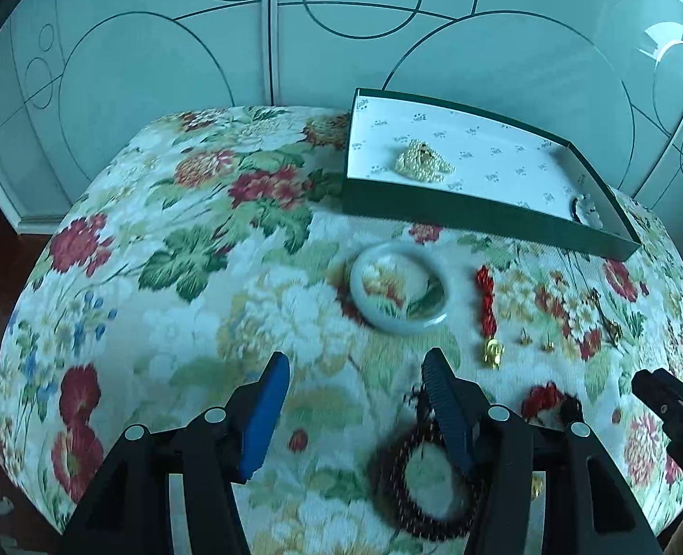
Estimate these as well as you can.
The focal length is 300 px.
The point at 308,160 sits 10.6 in from the camera.
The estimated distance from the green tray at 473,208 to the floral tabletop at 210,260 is 7.8 in.
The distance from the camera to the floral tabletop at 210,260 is 7.7 in.
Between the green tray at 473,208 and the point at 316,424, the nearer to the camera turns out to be the point at 316,424.
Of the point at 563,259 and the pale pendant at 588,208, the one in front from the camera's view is the point at 563,259.
